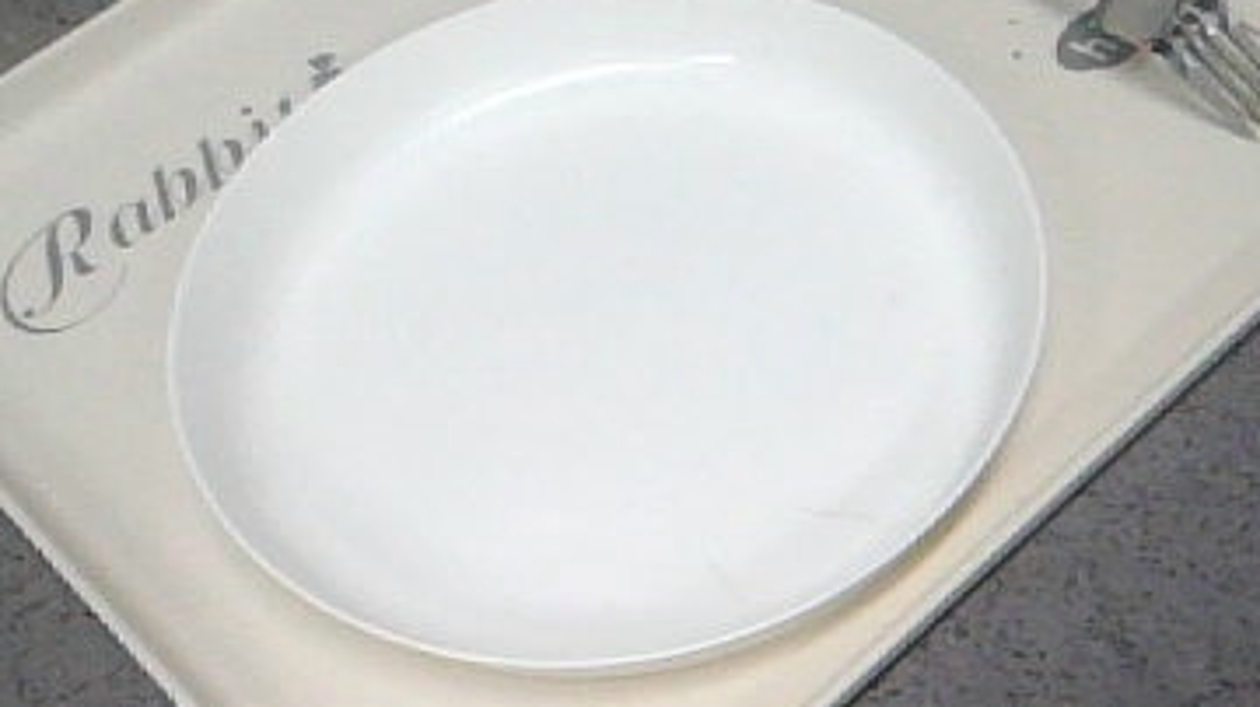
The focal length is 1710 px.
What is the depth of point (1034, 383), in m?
0.361
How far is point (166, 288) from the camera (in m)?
0.396
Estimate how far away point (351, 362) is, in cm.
37.6
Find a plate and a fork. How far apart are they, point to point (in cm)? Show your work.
Plate: pixel (610, 323), depth ≈ 37.6 cm
Fork: pixel (1170, 15), depth ≈ 40.7 cm
Difference across the image ≈ 15.0 cm
Depth difference = 40.7 - 37.6 = 3.1 cm
Total distance = √(difference across the image² + depth difference²) = √(15.0² + 3.1²) = 15.3 cm
